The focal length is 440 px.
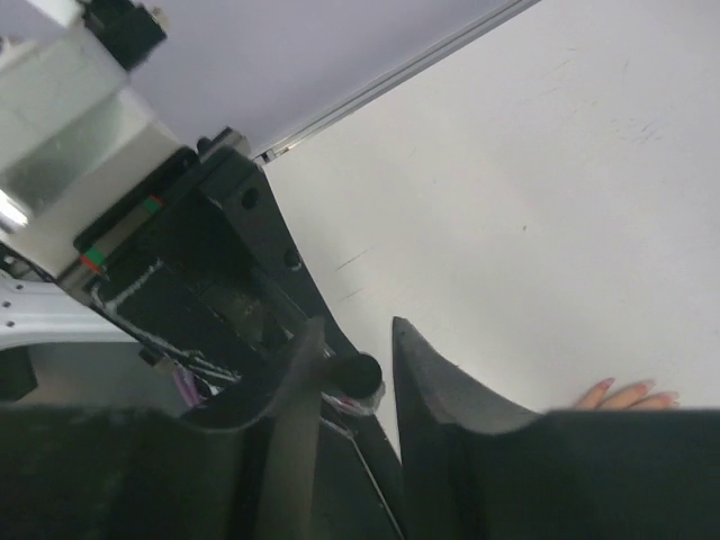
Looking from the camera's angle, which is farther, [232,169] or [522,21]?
[522,21]

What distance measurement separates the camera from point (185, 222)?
0.150 m

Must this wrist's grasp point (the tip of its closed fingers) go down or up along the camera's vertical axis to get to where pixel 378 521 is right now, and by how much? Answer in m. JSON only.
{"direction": "down", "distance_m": 0.242}

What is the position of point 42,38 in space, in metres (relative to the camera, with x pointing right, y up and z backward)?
(-0.065, 0.048, -0.088)

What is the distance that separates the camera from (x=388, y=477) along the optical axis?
47.6 cm

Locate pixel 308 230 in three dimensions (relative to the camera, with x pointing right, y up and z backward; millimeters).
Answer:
(-72, 62, -601)

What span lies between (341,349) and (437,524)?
125 millimetres

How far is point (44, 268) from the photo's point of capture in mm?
134

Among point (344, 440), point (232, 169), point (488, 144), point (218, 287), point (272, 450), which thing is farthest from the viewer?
point (488, 144)

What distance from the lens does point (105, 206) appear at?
13.9cm

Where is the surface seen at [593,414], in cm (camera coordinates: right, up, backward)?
(1.8, -1.1, -3.3)

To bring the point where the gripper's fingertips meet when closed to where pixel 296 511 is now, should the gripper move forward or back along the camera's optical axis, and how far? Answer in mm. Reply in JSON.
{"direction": "back", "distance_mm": 65}

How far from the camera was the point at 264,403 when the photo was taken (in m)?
0.078

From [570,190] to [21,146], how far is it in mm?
568

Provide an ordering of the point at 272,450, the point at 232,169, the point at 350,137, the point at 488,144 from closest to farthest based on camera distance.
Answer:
1. the point at 272,450
2. the point at 232,169
3. the point at 488,144
4. the point at 350,137

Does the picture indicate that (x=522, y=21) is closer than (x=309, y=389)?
No

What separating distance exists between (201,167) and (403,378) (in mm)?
101

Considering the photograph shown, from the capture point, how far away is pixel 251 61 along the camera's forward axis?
1.907 feet

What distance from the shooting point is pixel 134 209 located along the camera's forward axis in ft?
0.466

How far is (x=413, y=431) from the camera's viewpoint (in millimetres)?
79

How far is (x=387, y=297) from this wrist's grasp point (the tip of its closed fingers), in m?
0.397

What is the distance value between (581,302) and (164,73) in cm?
57.2

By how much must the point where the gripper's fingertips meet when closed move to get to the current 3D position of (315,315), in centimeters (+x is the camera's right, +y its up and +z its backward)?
(-1.8, 0.1, -3.5)

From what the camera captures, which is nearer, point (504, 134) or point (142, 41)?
point (142, 41)

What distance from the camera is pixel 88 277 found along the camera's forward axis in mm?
138

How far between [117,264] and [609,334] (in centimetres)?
49.4

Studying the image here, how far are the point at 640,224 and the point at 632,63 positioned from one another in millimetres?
240
